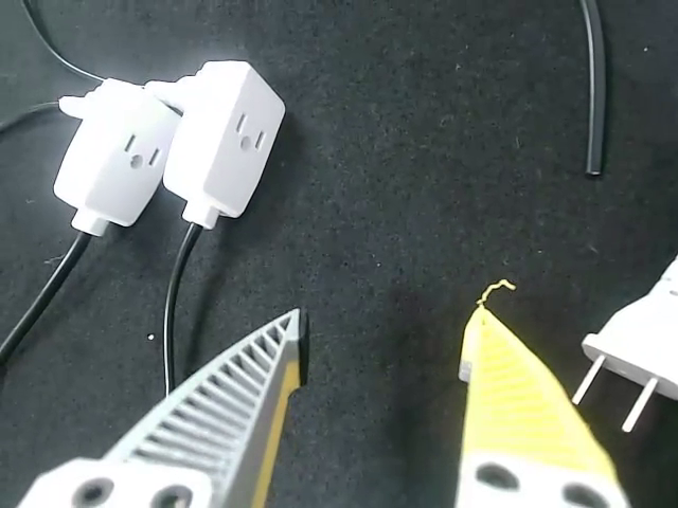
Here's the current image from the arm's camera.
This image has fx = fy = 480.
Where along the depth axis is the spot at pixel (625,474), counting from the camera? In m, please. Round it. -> Maybe 0.13 m.
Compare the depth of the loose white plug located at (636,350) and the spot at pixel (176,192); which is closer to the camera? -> It's the loose white plug located at (636,350).
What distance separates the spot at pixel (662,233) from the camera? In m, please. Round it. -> The spot at pixel (662,233) sits about 0.14 m away.
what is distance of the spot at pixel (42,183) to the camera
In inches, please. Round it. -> Looks like 8 in.
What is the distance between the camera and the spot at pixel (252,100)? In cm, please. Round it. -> About 17 cm from the camera.
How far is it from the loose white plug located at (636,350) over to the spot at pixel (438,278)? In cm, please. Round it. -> Around 6 cm, point to point.
